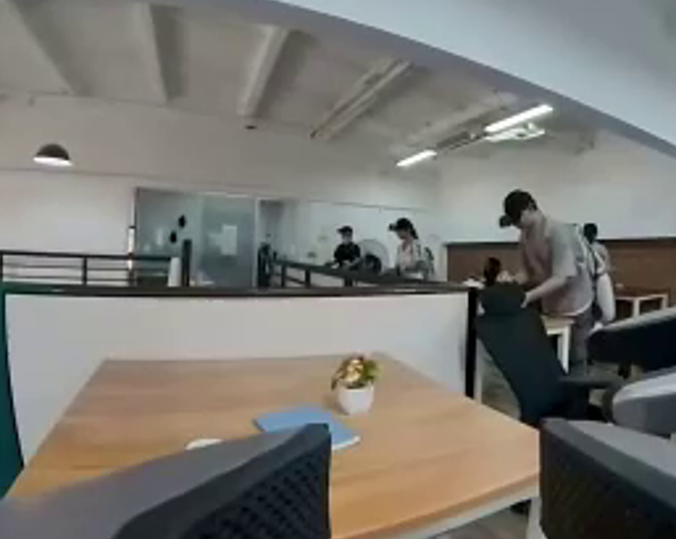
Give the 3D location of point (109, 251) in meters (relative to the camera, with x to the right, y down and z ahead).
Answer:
(-3.792, -0.244, 6.428)

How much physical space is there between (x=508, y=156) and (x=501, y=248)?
5.077ft

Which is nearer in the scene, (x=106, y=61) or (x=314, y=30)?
(x=314, y=30)

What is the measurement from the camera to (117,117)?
613.3cm

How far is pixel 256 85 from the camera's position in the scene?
550.3 cm

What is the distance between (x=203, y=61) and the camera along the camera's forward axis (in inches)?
208.89

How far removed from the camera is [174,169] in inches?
255.06

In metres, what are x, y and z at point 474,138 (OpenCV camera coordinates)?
(1.815, -1.794, 4.955)

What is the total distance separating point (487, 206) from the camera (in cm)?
601.0

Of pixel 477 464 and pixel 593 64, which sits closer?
pixel 477 464

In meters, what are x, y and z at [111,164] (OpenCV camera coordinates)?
(-3.729, -1.611, 6.183)

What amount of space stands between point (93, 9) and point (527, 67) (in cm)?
478.8

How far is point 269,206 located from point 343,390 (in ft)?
20.865

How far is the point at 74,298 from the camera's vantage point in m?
1.287

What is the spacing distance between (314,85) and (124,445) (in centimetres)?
570.0

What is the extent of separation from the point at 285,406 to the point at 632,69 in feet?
10.469

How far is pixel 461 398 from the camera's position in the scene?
105.3 centimetres

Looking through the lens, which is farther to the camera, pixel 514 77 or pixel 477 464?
pixel 514 77

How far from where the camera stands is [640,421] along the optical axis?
160 mm

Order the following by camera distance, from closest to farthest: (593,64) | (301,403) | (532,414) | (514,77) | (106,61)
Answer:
(301,403) < (532,414) < (514,77) < (593,64) < (106,61)

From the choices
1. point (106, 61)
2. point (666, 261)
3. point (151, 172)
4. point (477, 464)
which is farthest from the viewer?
point (151, 172)

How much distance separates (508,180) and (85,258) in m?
6.930

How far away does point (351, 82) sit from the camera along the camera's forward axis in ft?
17.442
